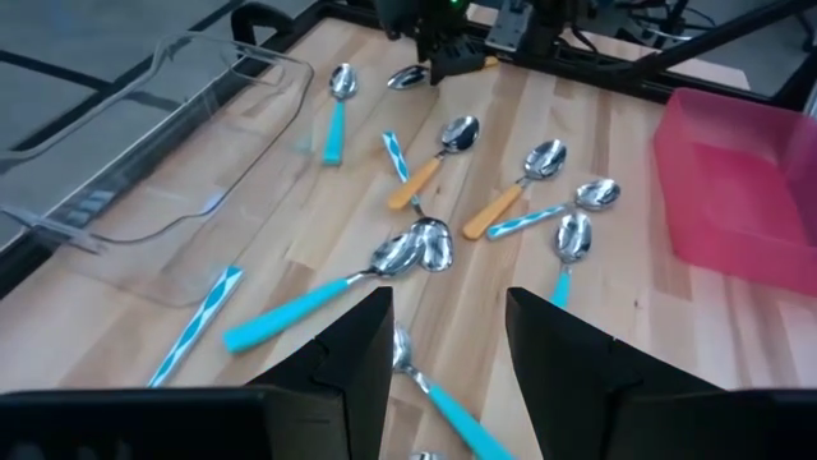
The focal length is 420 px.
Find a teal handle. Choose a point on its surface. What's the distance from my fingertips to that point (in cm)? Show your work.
Where the fingertips would meet: at (451, 306), depth ≈ 11.0 cm
Teal handle: at (259, 330), depth ≈ 33.6 cm
Ahead = object depth - fingertip depth = 33.6 - 11.0 = 22.6 cm
Right of the fingertips ≈ -13.5 cm
Down from the fingertips ≈ 5.9 cm
Straight-line distance = √(ahead² + right² + down²) = √(22.6² + (-13.5)² + 5.9²) = 27.0 cm
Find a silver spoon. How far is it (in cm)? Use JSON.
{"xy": [600, 192], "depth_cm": 47.3}
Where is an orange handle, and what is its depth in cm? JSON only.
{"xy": [489, 215], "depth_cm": 44.5}
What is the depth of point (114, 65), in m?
1.965
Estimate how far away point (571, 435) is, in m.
0.072
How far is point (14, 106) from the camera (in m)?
1.731
